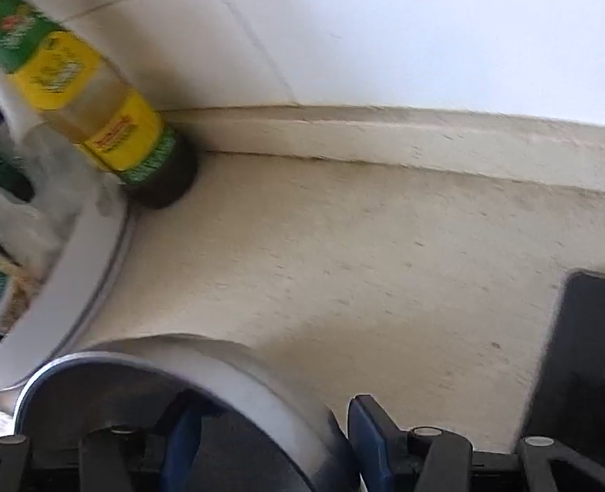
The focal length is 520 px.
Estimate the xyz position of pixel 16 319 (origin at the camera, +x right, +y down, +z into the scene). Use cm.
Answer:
(-22.9, 5.6, 37.0)

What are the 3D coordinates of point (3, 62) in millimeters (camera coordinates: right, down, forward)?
(-204, -131, 301)

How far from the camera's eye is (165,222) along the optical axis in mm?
425

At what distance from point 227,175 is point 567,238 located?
266 mm

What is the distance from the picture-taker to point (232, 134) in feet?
1.33

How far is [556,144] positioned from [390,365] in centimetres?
15.5

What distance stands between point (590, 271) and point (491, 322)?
0.06 meters

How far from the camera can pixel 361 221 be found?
1.109 feet

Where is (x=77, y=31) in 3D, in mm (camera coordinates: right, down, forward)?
(-181, -180, 373)

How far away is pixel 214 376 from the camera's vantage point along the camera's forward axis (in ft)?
0.37

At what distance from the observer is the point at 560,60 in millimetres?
227

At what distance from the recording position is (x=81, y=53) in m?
0.33

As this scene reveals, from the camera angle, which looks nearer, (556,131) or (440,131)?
(556,131)

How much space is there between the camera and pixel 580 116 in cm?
25.2

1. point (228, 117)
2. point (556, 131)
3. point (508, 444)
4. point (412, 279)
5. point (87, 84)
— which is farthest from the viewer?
point (228, 117)

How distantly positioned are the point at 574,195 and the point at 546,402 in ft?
0.41

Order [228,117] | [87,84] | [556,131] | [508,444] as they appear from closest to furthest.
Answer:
[508,444]
[556,131]
[87,84]
[228,117]

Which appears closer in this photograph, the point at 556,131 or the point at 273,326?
the point at 556,131

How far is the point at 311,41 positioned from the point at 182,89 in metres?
0.15

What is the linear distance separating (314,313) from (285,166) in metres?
0.13

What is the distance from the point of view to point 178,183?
0.42 m

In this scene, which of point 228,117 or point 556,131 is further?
point 228,117

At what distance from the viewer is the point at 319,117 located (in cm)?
34.8
